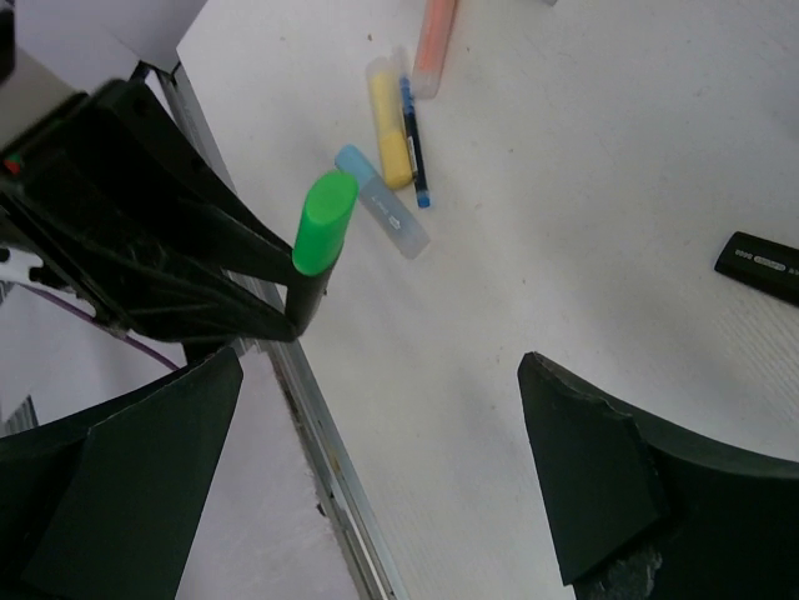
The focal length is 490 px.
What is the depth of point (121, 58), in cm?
62.3
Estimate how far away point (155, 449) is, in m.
0.10
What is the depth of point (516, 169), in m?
0.34
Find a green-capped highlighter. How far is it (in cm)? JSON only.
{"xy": [322, 231], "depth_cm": 16.2}
